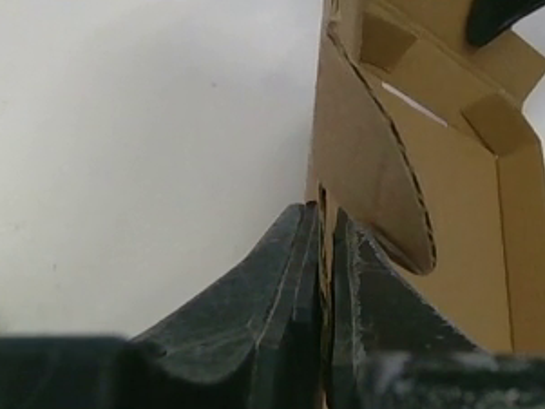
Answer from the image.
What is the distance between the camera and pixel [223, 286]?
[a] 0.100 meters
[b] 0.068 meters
a
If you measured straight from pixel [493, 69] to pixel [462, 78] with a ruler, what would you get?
0.021 meters
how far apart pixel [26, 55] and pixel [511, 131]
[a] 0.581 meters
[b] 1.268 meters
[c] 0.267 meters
c
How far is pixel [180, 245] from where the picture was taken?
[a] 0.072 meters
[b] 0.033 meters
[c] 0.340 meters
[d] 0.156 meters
c
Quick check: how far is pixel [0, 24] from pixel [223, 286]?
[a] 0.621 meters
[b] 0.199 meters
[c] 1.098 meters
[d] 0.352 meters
d
